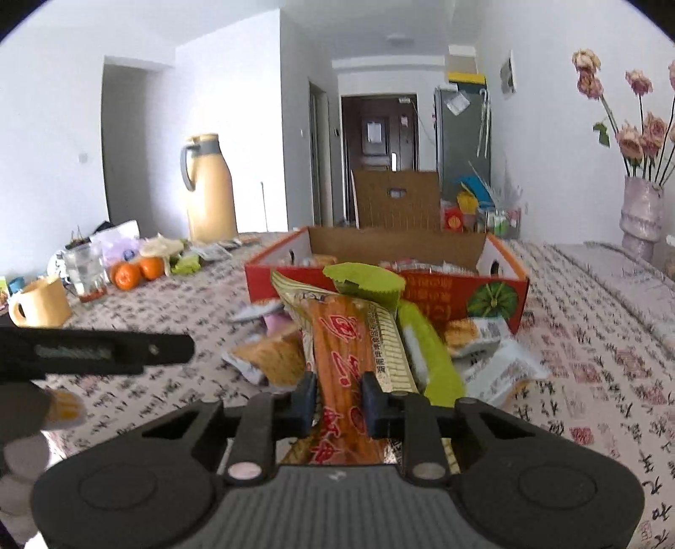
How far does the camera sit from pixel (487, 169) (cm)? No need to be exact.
268
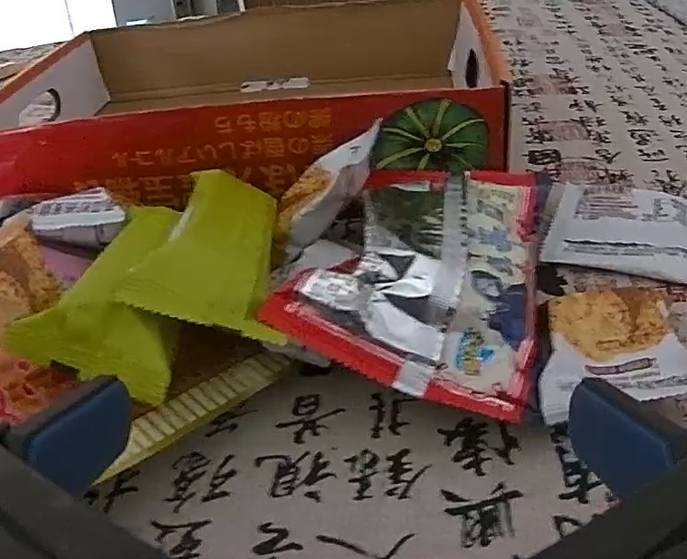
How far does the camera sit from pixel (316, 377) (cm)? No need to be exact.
26
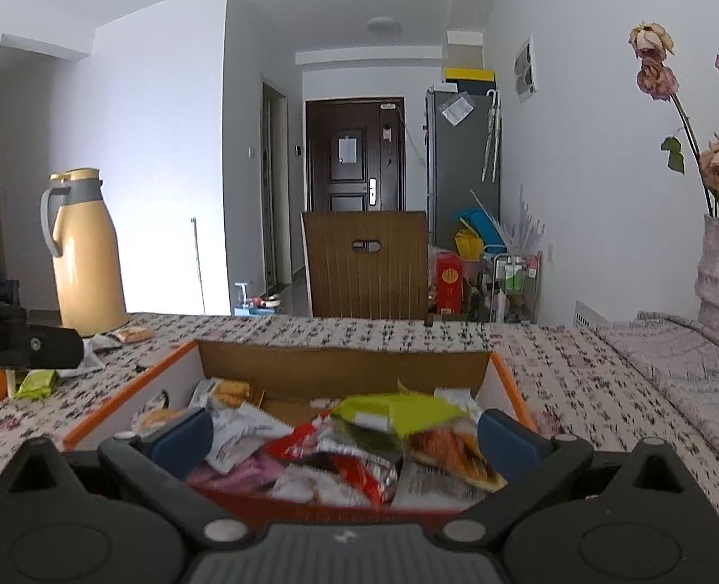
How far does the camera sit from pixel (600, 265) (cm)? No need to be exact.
127
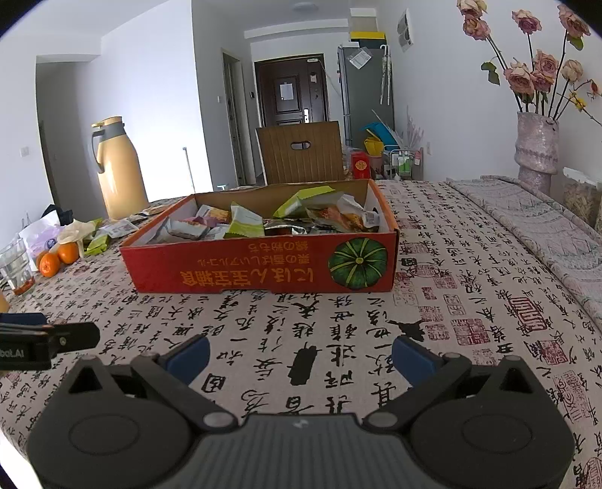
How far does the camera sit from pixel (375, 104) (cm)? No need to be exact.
256
